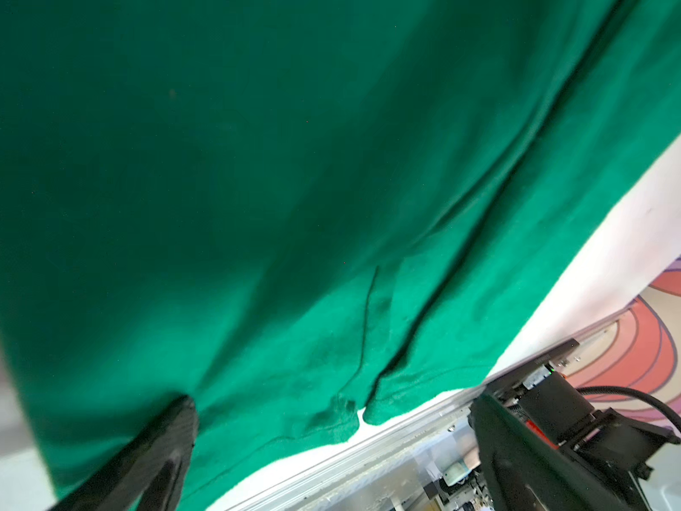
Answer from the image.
Along the camera's viewing axis, the surface at (651, 310) is 50.8cm out.
distance from the surface at (428, 302) to the surface at (518, 379) is roughly 28.4cm
In camera coordinates, the surface at (611, 460) has a depth of 27.7cm.
The surface at (428, 302) is at a depth of 13.4cm.
